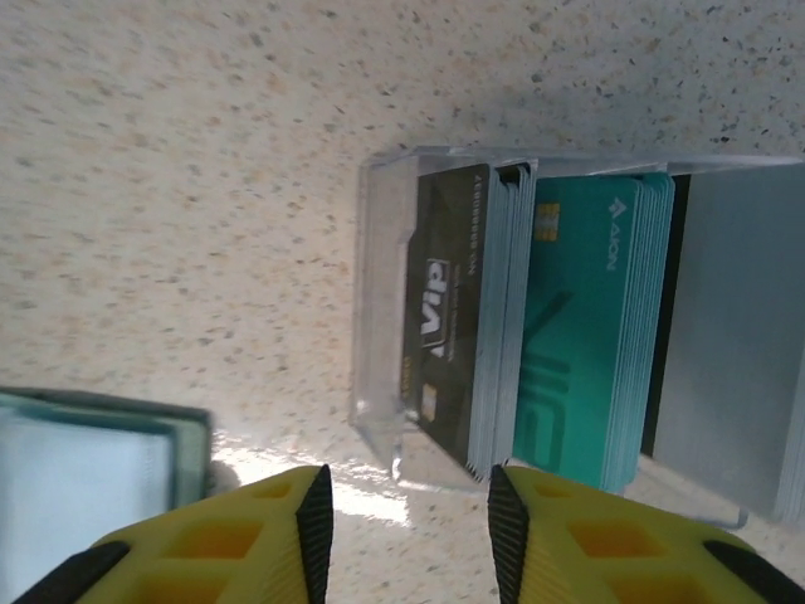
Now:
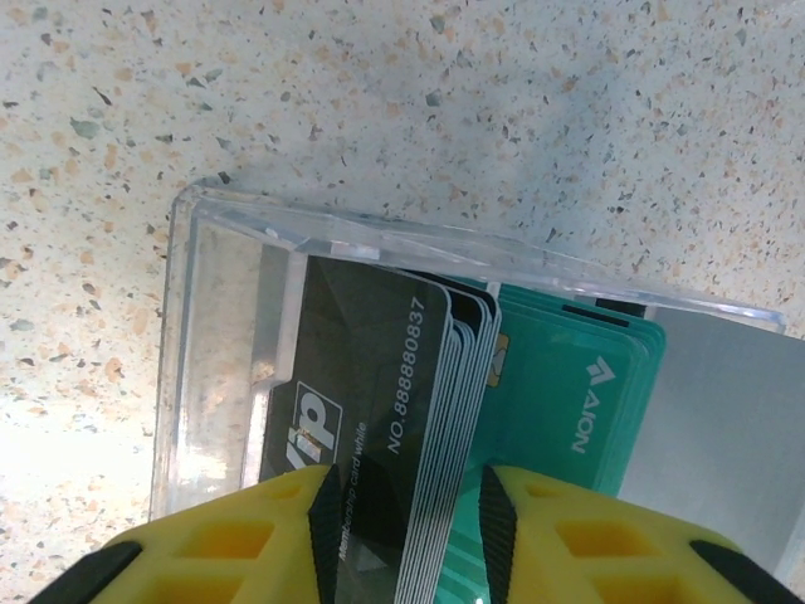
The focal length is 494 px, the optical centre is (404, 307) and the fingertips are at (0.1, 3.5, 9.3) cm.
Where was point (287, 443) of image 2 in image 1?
[422, 303]
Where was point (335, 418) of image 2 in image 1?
[445, 270]
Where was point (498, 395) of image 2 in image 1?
[557, 246]
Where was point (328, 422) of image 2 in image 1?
[443, 275]
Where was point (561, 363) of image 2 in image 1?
[593, 209]
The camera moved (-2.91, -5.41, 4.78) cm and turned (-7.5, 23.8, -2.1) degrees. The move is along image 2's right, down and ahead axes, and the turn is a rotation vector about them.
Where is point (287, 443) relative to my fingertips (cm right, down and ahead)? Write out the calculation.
Same point in image 1: (422, 303)
Lens distortion: small
With the camera's turn undone = (422, 303) rotated by (7.5, -23.8, 2.1) degrees = (208, 231)
Parallax in y = 231 − 443 = -212 px
Pixels from centre = 231 − 307 = -76 px
Depth = (focal length × move down − pixels from centre × move ahead) ÷ parallax = (494 × (-5.41) − (-76) × 4.78) ÷ (-212) = (-2672.54 − (-363.28)) ÷ (-212) = -2309.26 ÷ (-212) = 10.9 cm
Right of the camera = (x − centre x) × depth ÷ focal length = (287 − 404) × 10.9 ÷ 494 = -2.6 cm
Down from the camera = (y − centre y) × depth ÷ focal length = (443 − 307) × 10.9 ÷ 494 = 3.0 cm
From the fingertips = (right, down, depth) − fingertips = (-2.6, 3.0, 10.9) − (0.1, 3.5, 9.3) = (-2.7, -0.5, 1.6) cm
Between the fingers? no
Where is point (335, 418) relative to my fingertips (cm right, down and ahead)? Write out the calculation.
Same point in image 1: (445, 270)
Lens distortion: small
With the camera's turn undone = (445, 270) rotated by (7.5, -23.8, 2.1) degrees = (235, 197)
Parallax in y = 197 − 418 = -221 px
Pixels from centre = 197 − 307 = -110 px
Depth = (focal length × move down − pixels from centre × move ahead) ÷ parallax = (494 × (-5.41) − (-110) × 4.78) ÷ (-221) = (-2672.54 − (-525.8)) ÷ (-221) = -2146.74 ÷ (-221) = 9.7 cm
Right of the camera = (x − centre x) × depth ÷ focal length = (335 − 404) × 9.7 ÷ 494 = -1.4 cm
Down from the camera = (y − centre y) × depth ÷ focal length = (418 − 307) × 9.7 ÷ 494 = 2.2 cm
From the fingertips = (right, down, depth) − fingertips = (-1.4, 2.2, 9.7) − (0.1, 3.5, 9.3) = (-1.5, -1.3, 0.4) cm
Between the fingers? maybe
